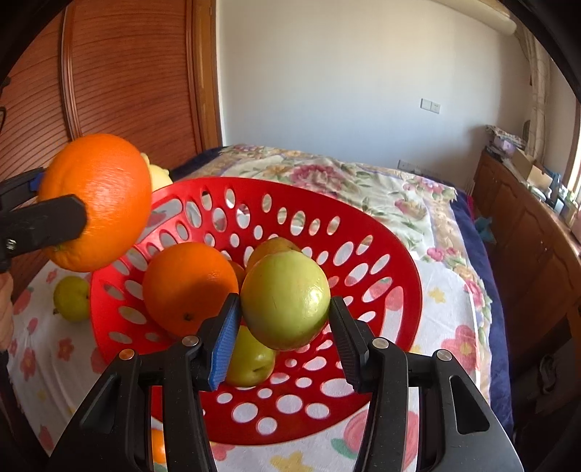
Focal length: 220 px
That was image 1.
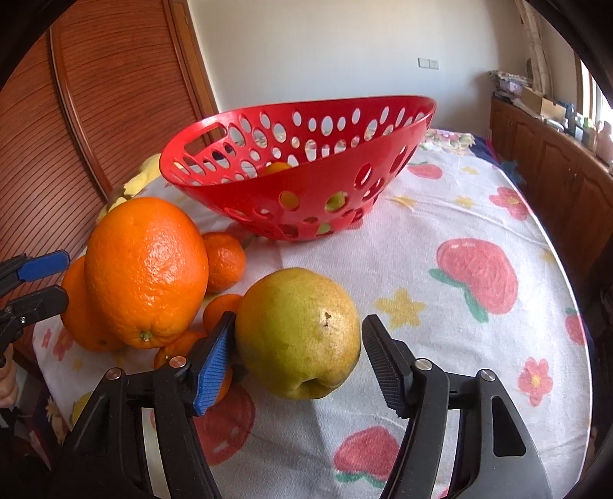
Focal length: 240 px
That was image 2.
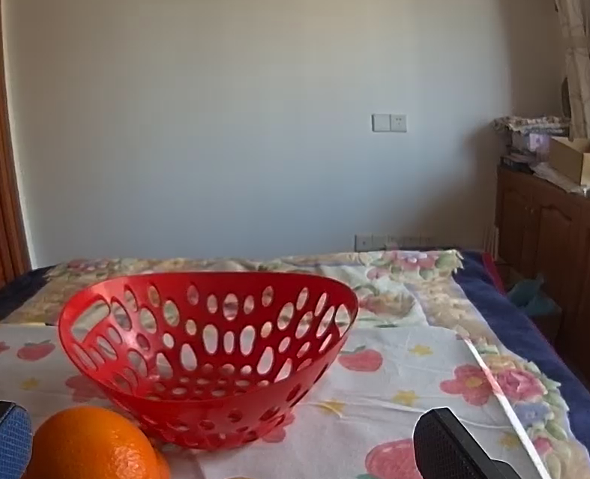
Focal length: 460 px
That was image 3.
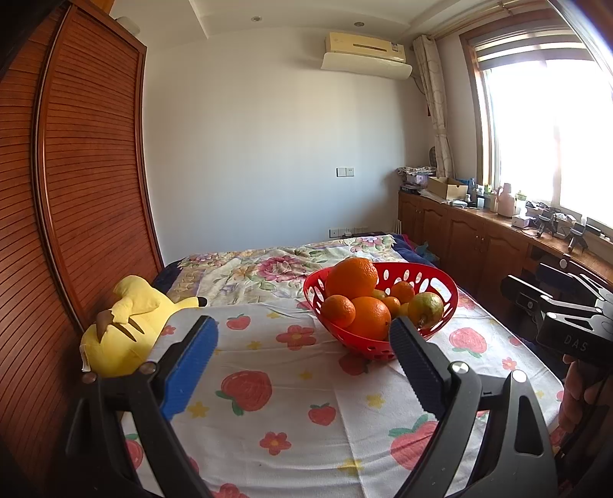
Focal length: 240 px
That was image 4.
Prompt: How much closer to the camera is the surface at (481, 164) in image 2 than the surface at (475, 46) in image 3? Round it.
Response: 71 in

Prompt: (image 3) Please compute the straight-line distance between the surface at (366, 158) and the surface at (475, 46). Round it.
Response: 33 in

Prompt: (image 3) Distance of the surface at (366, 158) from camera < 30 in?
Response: no

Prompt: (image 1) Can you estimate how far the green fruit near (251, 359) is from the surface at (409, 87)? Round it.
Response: 78 in

